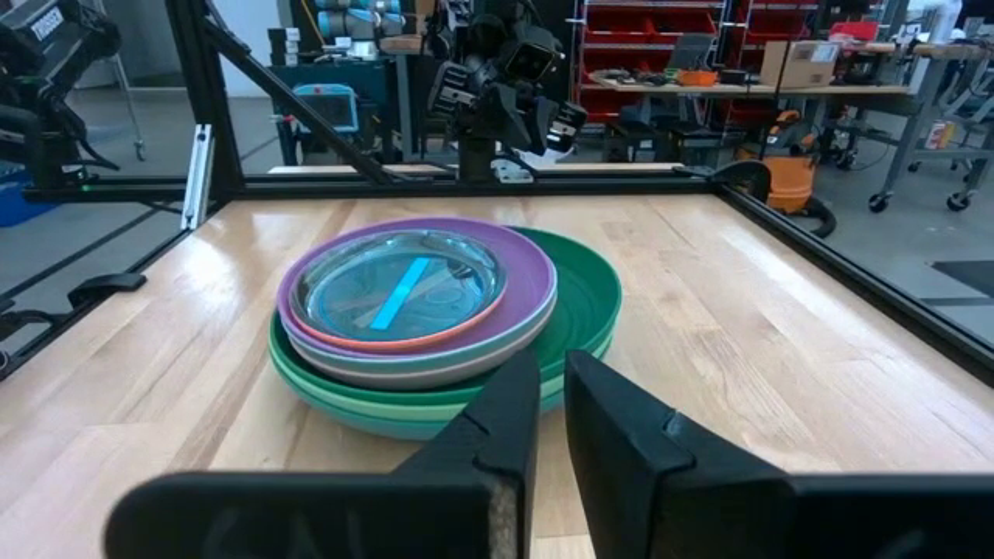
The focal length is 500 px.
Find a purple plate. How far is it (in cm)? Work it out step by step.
Position in the image: (530, 266)
Opposite edges: (278, 310), (552, 264)
Span in pixels = √((552 − 278)² + (310 − 264)²) = 278 px
Real span ≈ 15.9 cm
Depth = focal length × real span / span in pixels = 500 × 15.9 / 278 = 28.6 cm
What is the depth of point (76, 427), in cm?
26.6
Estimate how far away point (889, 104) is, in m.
3.262
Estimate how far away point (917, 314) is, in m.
0.406
